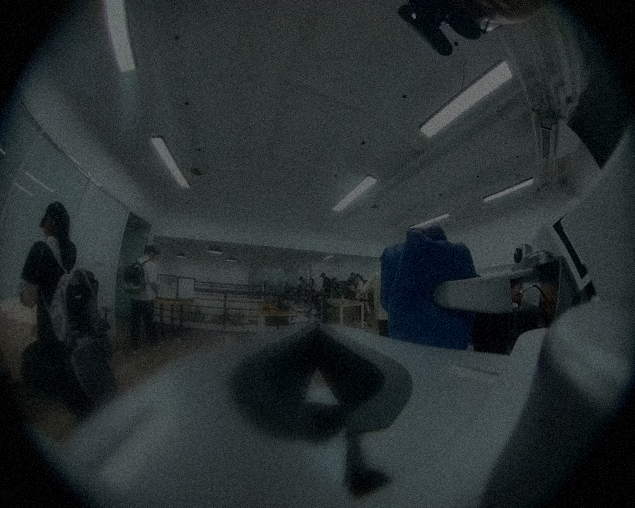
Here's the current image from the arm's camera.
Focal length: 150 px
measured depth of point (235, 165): 2.69m
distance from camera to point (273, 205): 3.85m
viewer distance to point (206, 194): 3.21m
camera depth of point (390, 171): 2.73m
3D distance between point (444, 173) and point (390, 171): 1.20m
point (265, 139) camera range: 2.18m
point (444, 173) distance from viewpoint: 2.38m
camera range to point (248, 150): 2.37m
